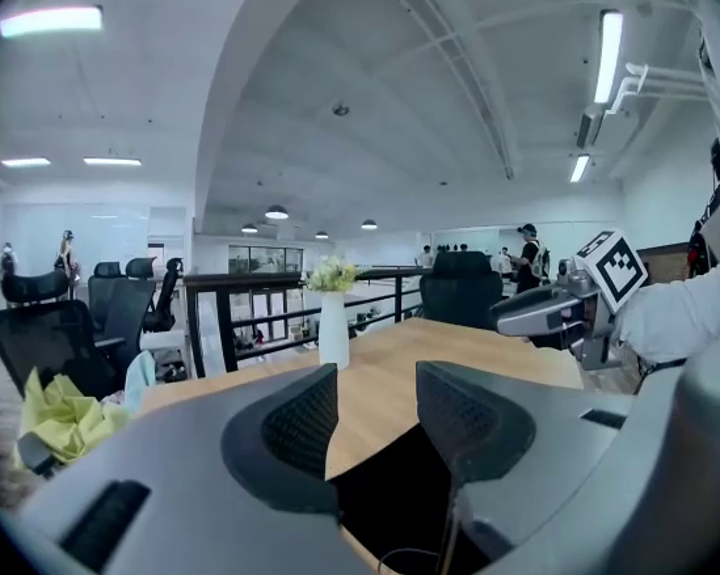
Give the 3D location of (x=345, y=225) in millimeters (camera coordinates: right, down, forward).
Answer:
(-524, -2162, 6768)

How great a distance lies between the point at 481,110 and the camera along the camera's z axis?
2.15m

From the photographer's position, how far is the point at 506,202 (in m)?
4.37

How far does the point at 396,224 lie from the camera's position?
19.631 feet

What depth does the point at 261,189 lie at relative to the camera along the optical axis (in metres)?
4.89

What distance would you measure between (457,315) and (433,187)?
5373 millimetres

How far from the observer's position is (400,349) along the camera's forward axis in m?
0.71

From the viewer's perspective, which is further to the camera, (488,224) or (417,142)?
(488,224)

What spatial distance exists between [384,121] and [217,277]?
3677 mm

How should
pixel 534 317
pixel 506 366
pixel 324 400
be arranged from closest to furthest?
pixel 324 400 → pixel 534 317 → pixel 506 366

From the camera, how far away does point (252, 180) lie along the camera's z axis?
173.09 inches

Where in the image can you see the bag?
(400, 499)

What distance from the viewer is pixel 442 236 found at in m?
5.67

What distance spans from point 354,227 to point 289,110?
14.425ft

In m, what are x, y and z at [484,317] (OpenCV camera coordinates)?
(0.730, 0.191, 1.048)

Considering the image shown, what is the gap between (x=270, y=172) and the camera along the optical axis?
4186 mm

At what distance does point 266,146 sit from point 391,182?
134.28 inches

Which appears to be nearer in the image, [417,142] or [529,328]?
[529,328]
